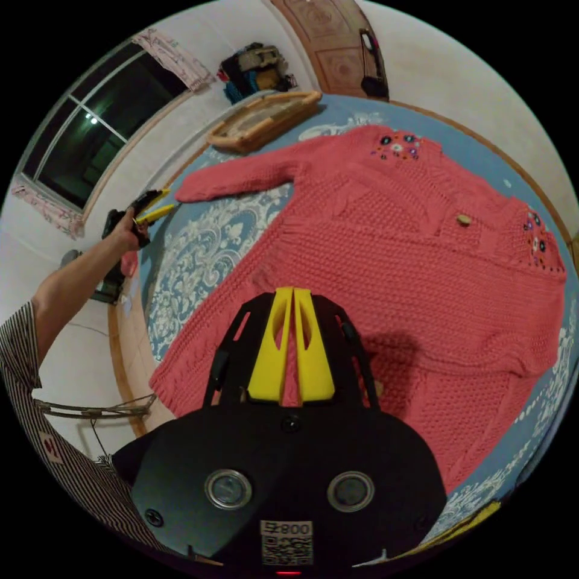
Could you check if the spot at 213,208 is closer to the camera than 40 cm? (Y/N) N
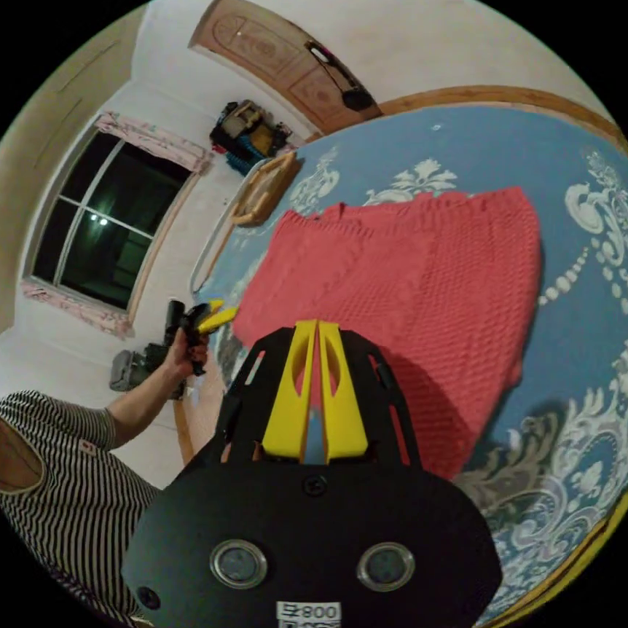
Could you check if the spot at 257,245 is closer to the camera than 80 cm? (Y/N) N
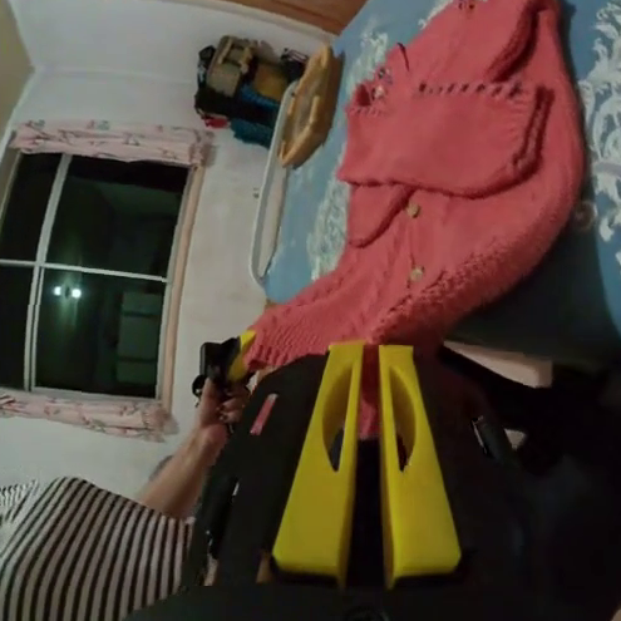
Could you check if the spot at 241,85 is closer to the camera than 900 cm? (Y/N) Y
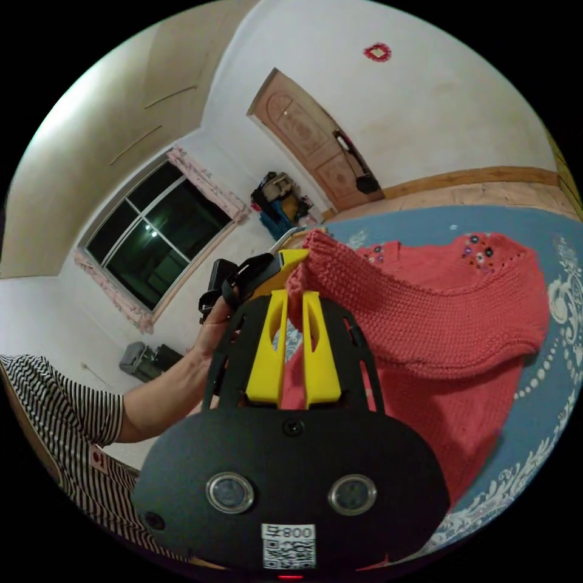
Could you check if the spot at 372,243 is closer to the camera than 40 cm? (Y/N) N
